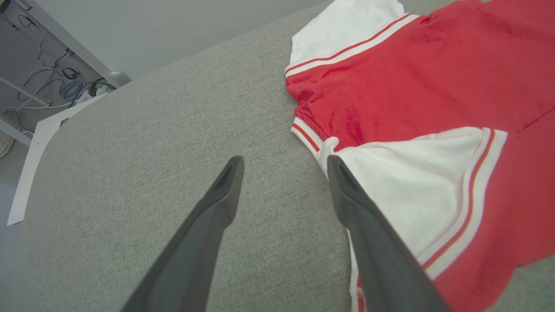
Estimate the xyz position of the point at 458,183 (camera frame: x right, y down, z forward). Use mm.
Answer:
(129, 25, 147)

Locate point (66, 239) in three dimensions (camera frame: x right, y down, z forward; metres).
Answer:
(-0.215, 0.093, 0.204)

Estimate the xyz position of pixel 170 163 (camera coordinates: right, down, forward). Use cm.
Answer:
(-11.0, 1.5, 21.5)

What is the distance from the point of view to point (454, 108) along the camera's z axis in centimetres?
18.6

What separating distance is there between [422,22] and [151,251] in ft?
1.177

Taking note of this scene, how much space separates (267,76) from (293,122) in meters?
0.073

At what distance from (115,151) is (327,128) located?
9.41 inches

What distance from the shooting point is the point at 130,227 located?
193 millimetres

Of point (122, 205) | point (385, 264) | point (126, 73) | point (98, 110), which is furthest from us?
point (126, 73)

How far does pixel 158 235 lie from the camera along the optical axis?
0.184m

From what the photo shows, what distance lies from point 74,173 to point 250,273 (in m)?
0.247

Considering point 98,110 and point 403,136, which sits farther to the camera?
point 98,110

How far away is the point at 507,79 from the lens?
0.189m

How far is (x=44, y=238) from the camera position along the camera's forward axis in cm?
21.2

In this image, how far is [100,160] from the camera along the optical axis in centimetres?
24.0

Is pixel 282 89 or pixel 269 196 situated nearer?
pixel 269 196

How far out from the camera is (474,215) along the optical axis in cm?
13.6

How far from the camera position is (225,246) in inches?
6.67

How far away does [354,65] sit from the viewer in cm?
22.7

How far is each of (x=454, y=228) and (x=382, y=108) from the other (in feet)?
0.363

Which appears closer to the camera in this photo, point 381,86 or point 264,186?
point 264,186

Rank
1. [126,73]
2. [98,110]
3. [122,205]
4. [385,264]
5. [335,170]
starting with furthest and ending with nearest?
[126,73] > [98,110] > [122,205] > [335,170] > [385,264]

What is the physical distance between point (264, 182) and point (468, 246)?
149 mm
